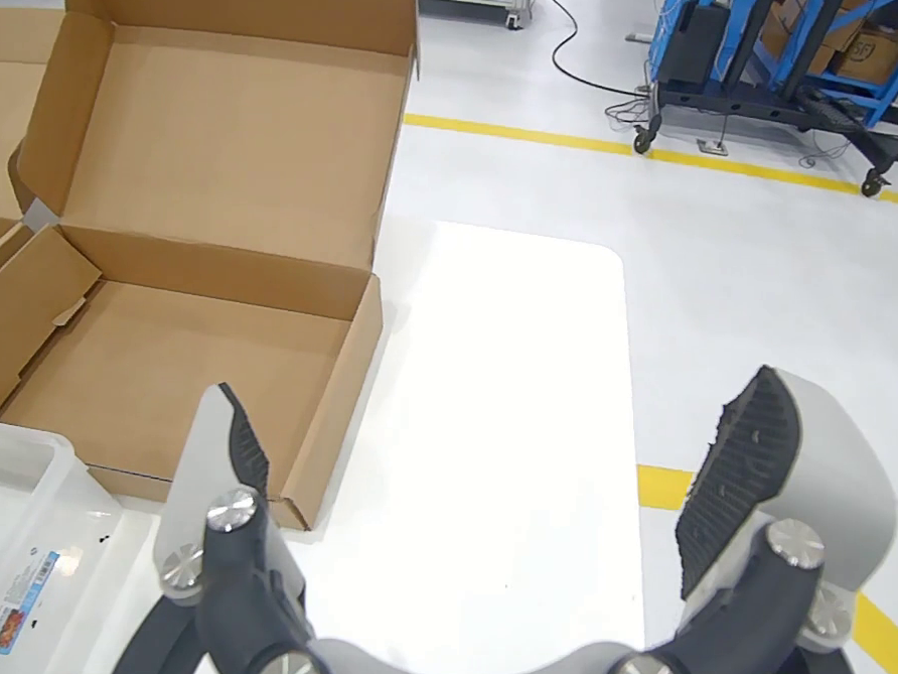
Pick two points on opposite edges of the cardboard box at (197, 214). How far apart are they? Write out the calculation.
Physical size: about 32.6 cm
Endpoints: (18, 151), (374, 277)
Size in the image = sqrt((374 - 18)^2 + (277 - 151)^2) = 378 px
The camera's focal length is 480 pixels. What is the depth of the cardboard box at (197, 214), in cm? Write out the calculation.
Depth = focal length * physical size / size in the image = 480 * 32.6 / 378 = 41.4 cm
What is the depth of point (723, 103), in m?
1.928
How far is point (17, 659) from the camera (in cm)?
26.7
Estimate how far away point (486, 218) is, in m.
1.606
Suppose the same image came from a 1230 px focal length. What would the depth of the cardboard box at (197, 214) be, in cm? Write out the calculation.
Depth = focal length * physical size / size in the image = 1230 * 32.6 / 378 = 106.1 cm
